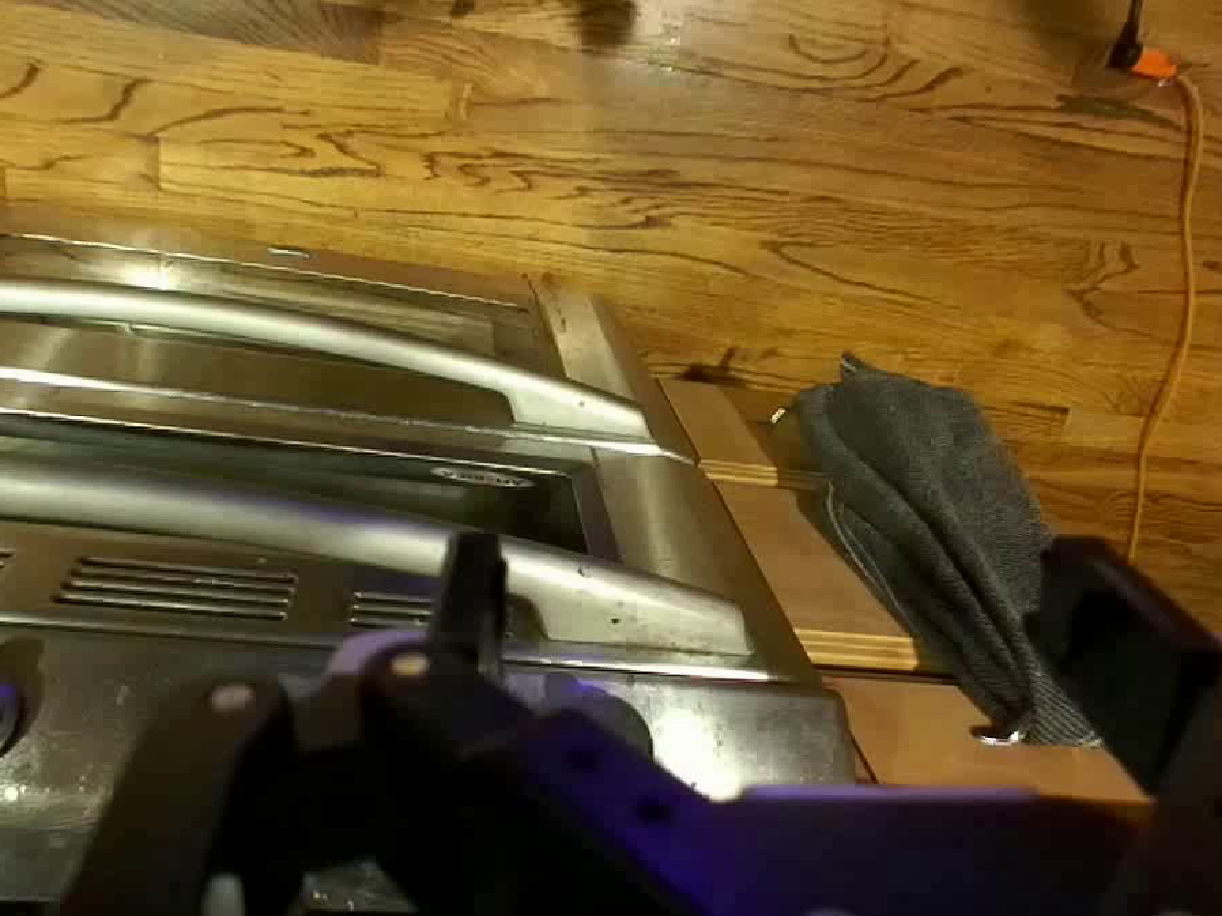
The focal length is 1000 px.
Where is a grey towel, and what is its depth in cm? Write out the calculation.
Pixel: (942, 535)
Endpoints: (885, 602), (1036, 505)
Span in pixels = √((1036 - 885)² + (602 - 505)²) = 179 px
Physical span ≈ 13.1 cm
Depth = focal length · physical span / span in pixels = 1000 · 13.1 / 179 = 73.2 cm
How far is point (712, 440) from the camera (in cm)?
99.7
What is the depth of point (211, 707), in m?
0.105
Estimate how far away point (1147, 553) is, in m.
1.509
